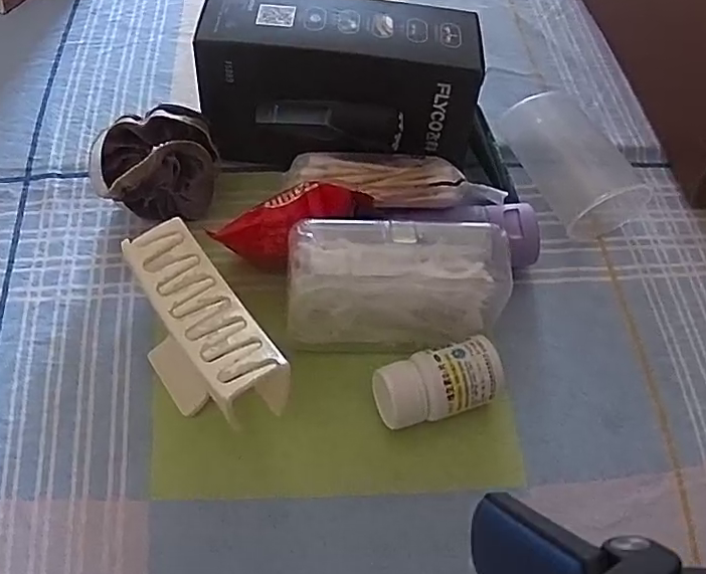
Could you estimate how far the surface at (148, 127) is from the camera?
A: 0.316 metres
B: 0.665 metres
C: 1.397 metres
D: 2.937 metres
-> A
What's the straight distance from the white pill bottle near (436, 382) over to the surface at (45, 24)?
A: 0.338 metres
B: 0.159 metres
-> A
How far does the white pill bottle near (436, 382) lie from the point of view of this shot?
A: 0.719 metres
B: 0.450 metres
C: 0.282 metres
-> C
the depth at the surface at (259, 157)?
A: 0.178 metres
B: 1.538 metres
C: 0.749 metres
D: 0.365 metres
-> D
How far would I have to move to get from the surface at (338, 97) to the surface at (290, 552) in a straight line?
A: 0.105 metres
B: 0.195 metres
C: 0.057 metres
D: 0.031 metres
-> B
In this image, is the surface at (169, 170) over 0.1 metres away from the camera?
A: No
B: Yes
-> B
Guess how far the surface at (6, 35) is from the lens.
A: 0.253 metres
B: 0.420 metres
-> B
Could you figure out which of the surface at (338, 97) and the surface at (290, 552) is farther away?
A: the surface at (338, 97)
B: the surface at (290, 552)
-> A
